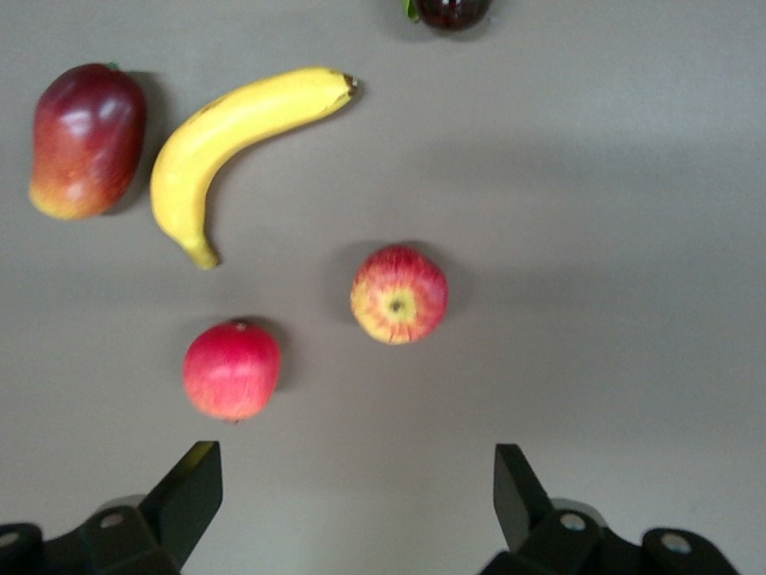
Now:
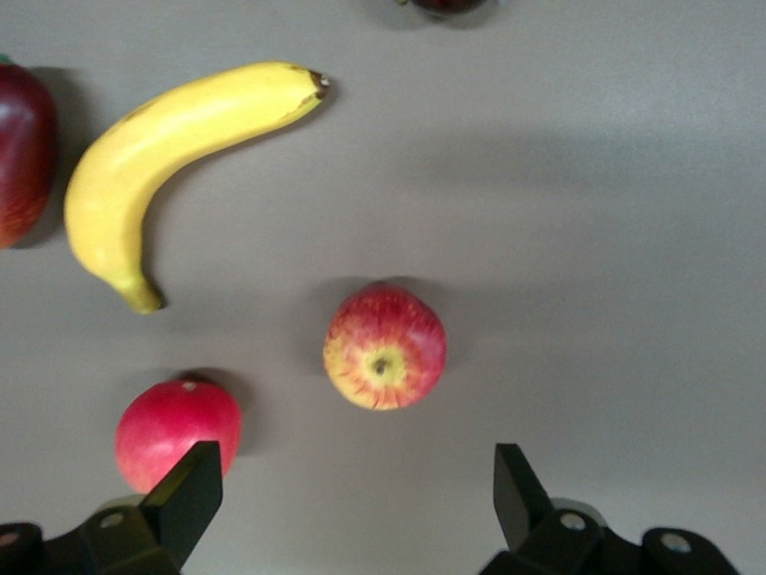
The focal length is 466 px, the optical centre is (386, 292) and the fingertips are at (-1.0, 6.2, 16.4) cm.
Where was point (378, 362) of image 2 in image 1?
[394, 303]
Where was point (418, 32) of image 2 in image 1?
[427, 44]
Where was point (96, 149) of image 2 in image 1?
[179, 134]
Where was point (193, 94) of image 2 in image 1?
[255, 91]
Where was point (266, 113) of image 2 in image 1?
[309, 107]
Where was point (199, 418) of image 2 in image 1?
[250, 350]
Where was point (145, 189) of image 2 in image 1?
[213, 167]
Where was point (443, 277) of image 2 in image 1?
[447, 241]
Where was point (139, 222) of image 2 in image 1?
[205, 194]
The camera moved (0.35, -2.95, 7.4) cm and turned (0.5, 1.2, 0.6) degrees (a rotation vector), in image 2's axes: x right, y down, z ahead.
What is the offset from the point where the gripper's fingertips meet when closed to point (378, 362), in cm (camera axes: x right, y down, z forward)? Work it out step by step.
Match in image 1: (394, 303)
Lens distortion: small
Without the rotation = (394, 303) rotated by (-0.5, -1.2, -0.6) degrees = (384, 307)
Parallax in y = 307 - 362 = -55 px
Pixels from centre = 307 - 292 = 15 px
Depth = (focal length * move down - pixels from centre * move ahead) / parallax = (466 * (-2.95) - 15 * 7.4) / (-55) = (-1374.7 - 111) / (-55) = -1485.7 / (-55) = 27.0 cm
Right of the camera = (x - centre x) * depth / focal length = (378 - 386) * 27.0 / 466 = -0.5 cm
Down from the camera = (y - centre y) * depth / focal length = (362 - 292) * 27.0 / 466 = 4.1 cm
Offset = (right, down, depth) - fingertips = (-0.5, 4.1, 27.0) - (-1.0, 6.2, 16.4) = (0.5, -2.1, 10.6) cm
Between the fingers? no
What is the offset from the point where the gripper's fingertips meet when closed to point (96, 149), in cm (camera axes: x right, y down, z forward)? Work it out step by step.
Match in image 1: (179, 134)
Lens distortion: small
Without the rotation = (179, 134) rotated by (-0.5, -1.2, -0.6) degrees = (166, 139)
Parallax in x = 166 - 96 = 70 px
Pixels from centre = 166 - 386 = -220 px
Depth = (focal length * move right - pixels from centre * move ahead) / parallax = (466 * 0.35 - (-220) * 7.4) / 70 = (163.1 - (-1628)) / 70 = 1791.1 / 70 = 25.6 cm
Right of the camera ~ -16.2 cm
Down from the camera ~ -8.0 cm
Offset = (right, down, depth) - fingertips = (-16.2, -8.0, 25.6) - (-1.0, 6.2, 16.4) = (-15.2, -14.2, 9.2) cm
Between the fingers? no
